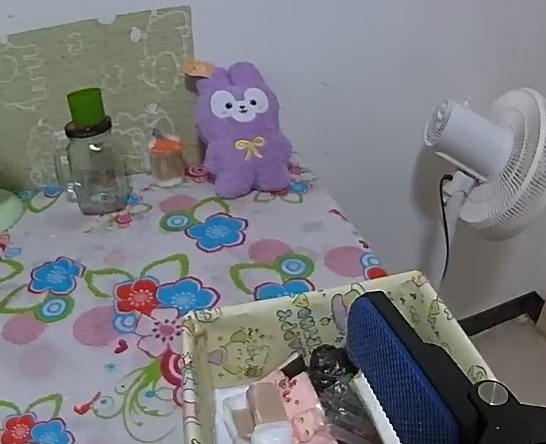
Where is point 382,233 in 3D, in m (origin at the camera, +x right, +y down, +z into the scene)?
(0.249, 0.030, 1.016)

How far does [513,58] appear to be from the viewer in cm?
90.0

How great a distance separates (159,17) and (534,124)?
2.220ft

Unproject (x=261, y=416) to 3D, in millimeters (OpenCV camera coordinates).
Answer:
(-2, 134, 296)

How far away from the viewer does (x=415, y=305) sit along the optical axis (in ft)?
1.183

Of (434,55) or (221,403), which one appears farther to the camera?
(434,55)

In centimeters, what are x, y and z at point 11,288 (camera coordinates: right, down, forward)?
(-32.0, 9.3, 49.9)

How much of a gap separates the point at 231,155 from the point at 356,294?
1.252ft

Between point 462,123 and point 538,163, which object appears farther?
point 462,123

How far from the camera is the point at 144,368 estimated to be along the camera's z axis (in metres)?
0.408

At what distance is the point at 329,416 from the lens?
296 mm

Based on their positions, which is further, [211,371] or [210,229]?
[210,229]

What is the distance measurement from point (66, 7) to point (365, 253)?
589 mm

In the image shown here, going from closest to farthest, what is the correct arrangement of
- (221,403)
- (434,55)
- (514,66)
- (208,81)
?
1. (221,403)
2. (208,81)
3. (434,55)
4. (514,66)

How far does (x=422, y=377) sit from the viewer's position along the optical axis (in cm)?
8.8

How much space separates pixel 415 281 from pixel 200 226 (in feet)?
1.135

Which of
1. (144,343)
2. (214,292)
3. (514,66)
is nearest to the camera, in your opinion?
(144,343)

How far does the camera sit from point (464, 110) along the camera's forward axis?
745 mm

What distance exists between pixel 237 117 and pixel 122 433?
0.487 meters

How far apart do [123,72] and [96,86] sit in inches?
2.09

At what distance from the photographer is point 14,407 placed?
34.9 centimetres

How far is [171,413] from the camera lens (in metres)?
0.365

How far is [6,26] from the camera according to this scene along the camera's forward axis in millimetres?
604
